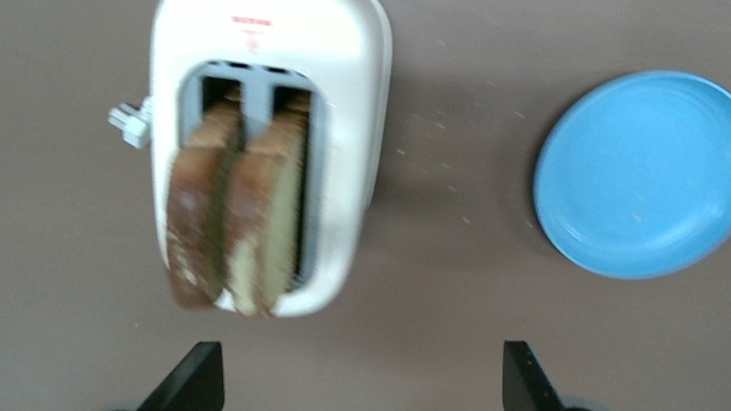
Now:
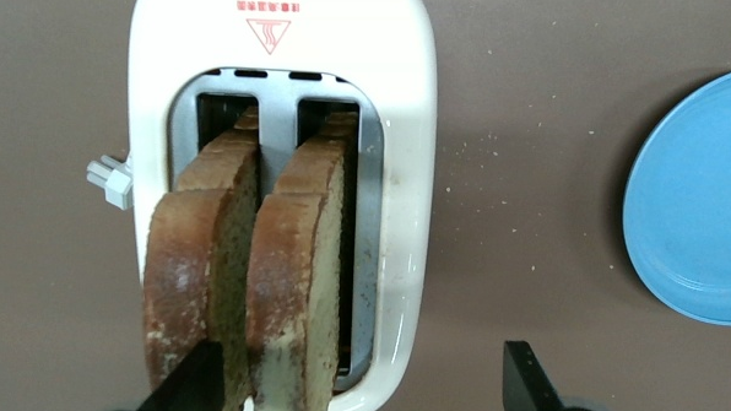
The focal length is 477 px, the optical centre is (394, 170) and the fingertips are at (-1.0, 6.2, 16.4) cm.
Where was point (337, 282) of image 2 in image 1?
[294, 215]
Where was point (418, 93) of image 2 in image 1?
[357, 88]
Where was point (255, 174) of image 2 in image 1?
[239, 136]
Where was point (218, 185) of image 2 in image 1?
[214, 145]
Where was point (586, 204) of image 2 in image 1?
[511, 172]
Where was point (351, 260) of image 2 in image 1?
[303, 201]
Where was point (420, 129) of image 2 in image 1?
[357, 112]
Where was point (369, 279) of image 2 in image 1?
[317, 215]
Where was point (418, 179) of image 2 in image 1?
[356, 148]
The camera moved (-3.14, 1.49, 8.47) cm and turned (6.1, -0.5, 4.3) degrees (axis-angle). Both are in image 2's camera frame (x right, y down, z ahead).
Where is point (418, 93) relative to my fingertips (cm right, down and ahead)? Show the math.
Same point in image 1: (357, 88)
Lens distortion: small
Corrected for the turn = (357, 88) rotated by (-6.1, 0.5, -4.3) degrees = (358, 142)
Parallax in x = 358 − 418 = -60 px
Pixels from centre = 358 − 394 = -36 px
Depth = (focal length × move right − pixels from centre × move ahead) / parallax = (477 × (-3.14) − (-36) × 8.47) / (-60) = (-1497.78 − (-304.92)) / (-60) = -1192.86 / (-60) = 19.9 cm
Right of the camera = (x − centre x) × depth / focal length = (418 − 394) × 19.9 / 477 = 1.0 cm
Down from the camera = (y − centre y) × depth / focal length = (93 − 170) × 19.9 / 477 = -3.2 cm
From the fingertips = (right, down, depth) − fingertips = (1.0, -3.2, 19.9) − (-1.0, 6.2, 16.4) = (2.0, -9.4, 3.5) cm
Is that point where the fingertips would close? no
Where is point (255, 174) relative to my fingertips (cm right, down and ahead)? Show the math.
Same point in image 1: (239, 136)
Lens distortion: small
Corrected for the turn = (239, 136) rotated by (-6.1, 0.5, -4.3) degrees = (243, 198)
Parallax in y = 198 − 174 = 24 px
Pixels from centre = 198 − 170 = 28 px
Depth = (focal length × move down − pixels from centre × move ahead) / parallax = (477 × 1.49 − 28 × 8.47) / 24 = (710.73 − 237.16) / 24 = 473.57 / 24 = 19.7 cm
Right of the camera = (x − centre x) × depth / focal length = (255 − 394) × 19.7 / 477 = -5.7 cm
Down from the camera = (y − centre y) × depth / focal length = (174 − 170) × 19.7 / 477 = 0.2 cm
From the fingertips = (right, down, depth) − fingertips = (-5.7, 0.2, 19.7) − (-1.0, 6.2, 16.4) = (-4.7, -6.0, 3.3) cm
Is that point where the fingertips would close? no
